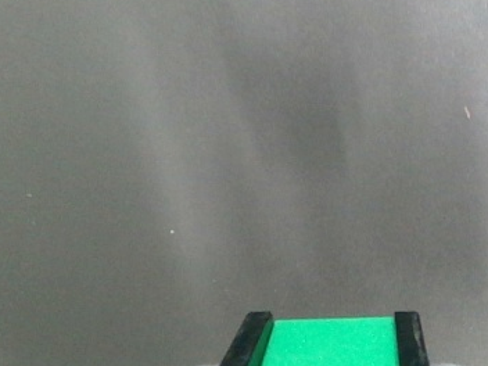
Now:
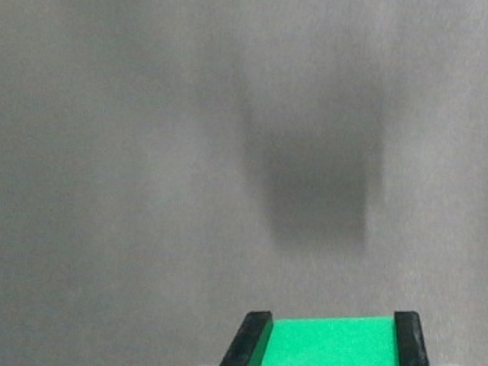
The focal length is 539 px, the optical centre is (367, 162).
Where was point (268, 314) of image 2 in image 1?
on the gripper
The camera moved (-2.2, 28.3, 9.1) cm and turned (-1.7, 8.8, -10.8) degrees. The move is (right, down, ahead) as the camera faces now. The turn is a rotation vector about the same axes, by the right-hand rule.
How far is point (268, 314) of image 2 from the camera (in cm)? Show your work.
In image 1: it moves with the camera, so can't triangulate
Depth ≈ 15.8 cm
